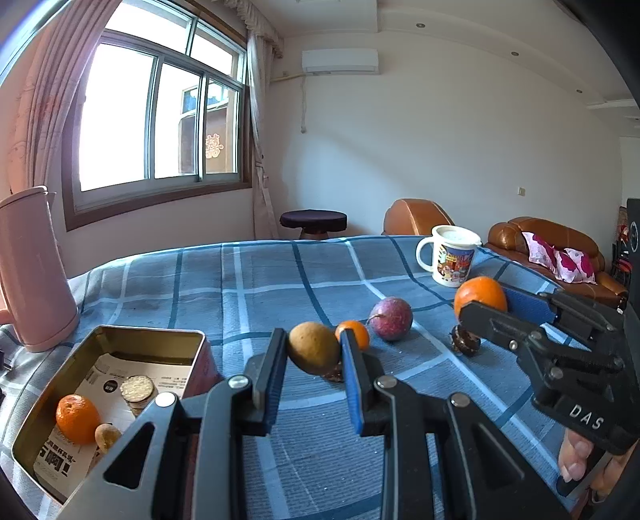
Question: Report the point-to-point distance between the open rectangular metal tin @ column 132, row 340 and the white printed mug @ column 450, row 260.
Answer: 486 mm

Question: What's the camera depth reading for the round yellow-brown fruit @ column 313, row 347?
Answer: 105 mm

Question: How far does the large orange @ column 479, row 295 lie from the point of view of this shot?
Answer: 116 mm

